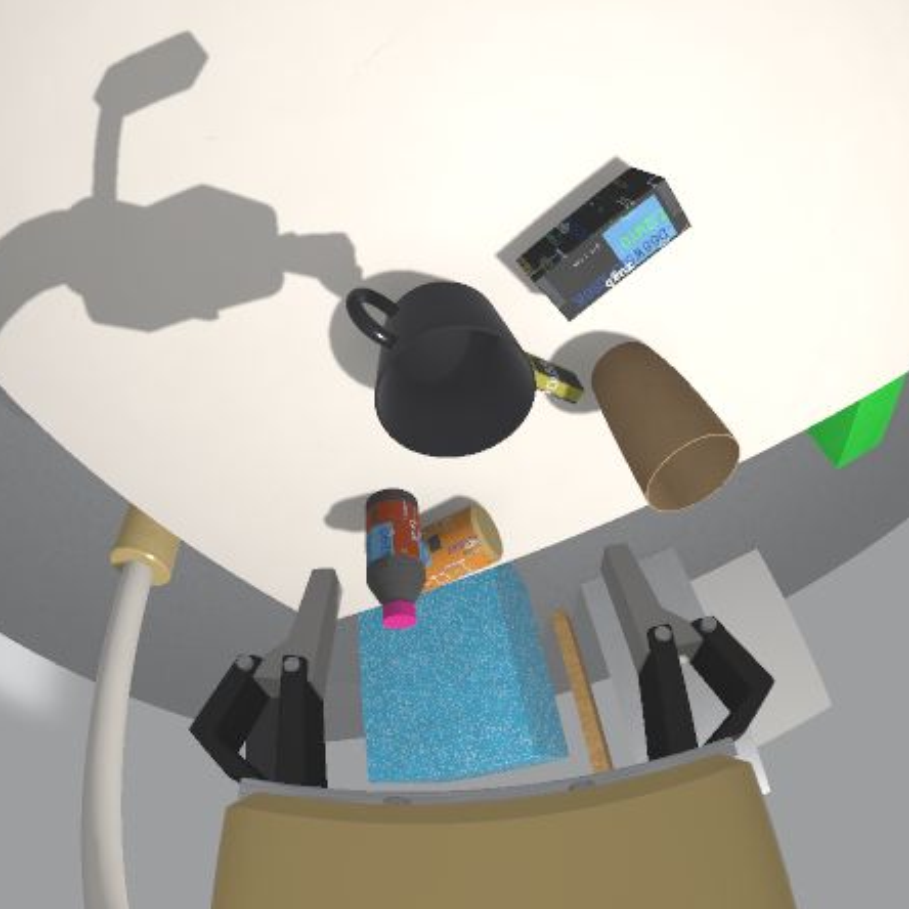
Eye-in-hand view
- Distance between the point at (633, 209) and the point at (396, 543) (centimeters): 32.3 cm
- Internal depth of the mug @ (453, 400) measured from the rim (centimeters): 7.8 cm
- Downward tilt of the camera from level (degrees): 45 degrees
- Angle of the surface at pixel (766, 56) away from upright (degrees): 90 degrees
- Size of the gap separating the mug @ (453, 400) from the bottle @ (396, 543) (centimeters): 12.3 cm
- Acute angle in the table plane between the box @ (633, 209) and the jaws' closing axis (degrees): 41 degrees
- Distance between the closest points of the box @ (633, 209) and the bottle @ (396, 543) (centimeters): 23.4 cm
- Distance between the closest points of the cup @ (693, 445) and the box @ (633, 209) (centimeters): 7.3 cm
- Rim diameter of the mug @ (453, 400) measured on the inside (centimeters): 9.5 cm
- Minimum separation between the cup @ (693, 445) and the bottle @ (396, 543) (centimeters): 19.9 cm
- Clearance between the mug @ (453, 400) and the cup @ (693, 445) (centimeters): 8.1 cm
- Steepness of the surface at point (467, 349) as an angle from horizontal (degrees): 0 degrees
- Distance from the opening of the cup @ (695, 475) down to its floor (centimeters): 12.4 cm
